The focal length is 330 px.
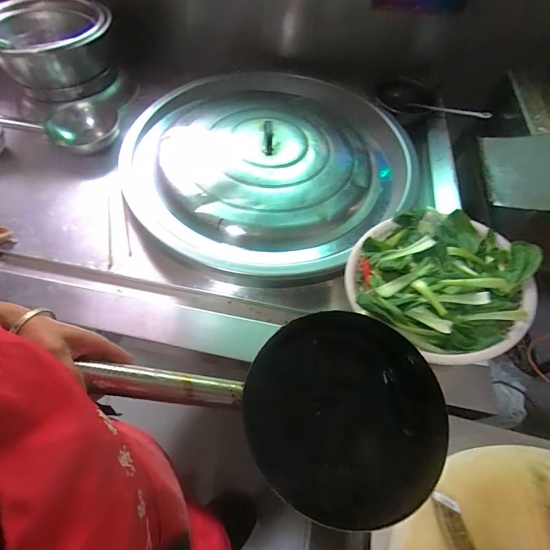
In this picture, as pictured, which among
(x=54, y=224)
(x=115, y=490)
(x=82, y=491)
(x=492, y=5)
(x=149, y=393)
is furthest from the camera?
(x=492, y=5)

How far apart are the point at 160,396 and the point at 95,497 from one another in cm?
12.9

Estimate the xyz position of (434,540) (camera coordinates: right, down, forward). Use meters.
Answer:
(0.200, 0.333, 0.448)

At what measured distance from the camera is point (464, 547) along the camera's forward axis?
43.2 centimetres

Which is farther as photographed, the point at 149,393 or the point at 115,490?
the point at 149,393

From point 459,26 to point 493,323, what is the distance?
3.589 ft

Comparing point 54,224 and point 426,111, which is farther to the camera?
point 426,111

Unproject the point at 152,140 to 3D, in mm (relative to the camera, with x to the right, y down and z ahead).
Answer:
(-353, -388, 894)

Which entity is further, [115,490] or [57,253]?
[57,253]

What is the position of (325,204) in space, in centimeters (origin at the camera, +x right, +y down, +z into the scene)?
(11.7, -17.3, 77.7)

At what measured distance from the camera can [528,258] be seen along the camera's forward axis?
60.4 cm

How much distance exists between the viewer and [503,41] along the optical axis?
108.4 cm

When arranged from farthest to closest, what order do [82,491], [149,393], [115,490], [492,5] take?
1. [492,5]
2. [149,393]
3. [115,490]
4. [82,491]

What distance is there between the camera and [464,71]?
1.211 m

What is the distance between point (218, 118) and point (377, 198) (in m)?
0.523

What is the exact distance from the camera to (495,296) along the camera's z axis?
0.581 metres

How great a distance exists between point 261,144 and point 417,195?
447 mm

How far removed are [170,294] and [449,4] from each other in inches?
49.22

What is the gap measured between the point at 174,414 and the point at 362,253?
28.08 inches

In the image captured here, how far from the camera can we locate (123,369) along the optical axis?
0.340 m

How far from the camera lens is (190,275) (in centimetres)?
72.4

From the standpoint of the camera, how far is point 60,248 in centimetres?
74.3

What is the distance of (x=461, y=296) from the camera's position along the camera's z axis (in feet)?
1.927
